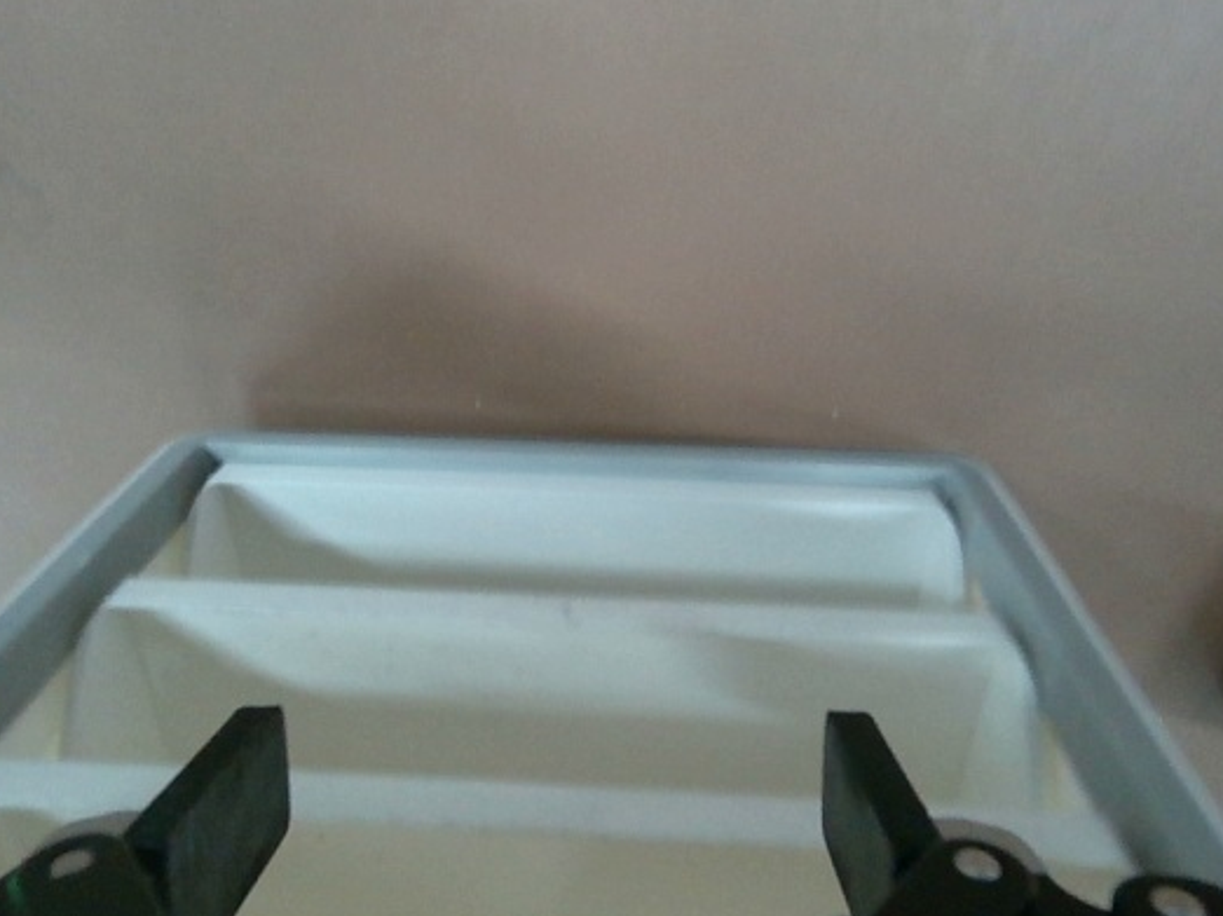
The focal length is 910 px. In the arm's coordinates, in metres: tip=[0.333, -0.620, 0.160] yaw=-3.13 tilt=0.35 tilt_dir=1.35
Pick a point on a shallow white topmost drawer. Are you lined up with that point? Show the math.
Shallow white topmost drawer: at (563, 793)
Spot straight below the gripper: (622, 398)
Error right in the picture ≈ -0.002 m
Error up in the picture ≈ -0.028 m
Picture right, in the arm's axes = (cos(yaw), sin(yaw)) = (cos(-3.13), sin(-3.13)) = (-1.000, -0.012)
Picture up, in the arm's axes = (-sin(yaw), cos(yaw)) = (0.012, -1.000)
Move = error right * picture right + error up * picture up = -0.002 * (-1.000, -0.012) + (-0.028) * (0.012, -1.000) = (0.002, 0.028) m
Goal = tip + move = (0.333, -0.620) + (0.002, 0.028) = (0.335, -0.592) m
Length of the move = sqrt(0.002^2 + 0.028^2) = 0.028 m
Lined up (within 0.02 m)? 0.028 >= 0.02, so no
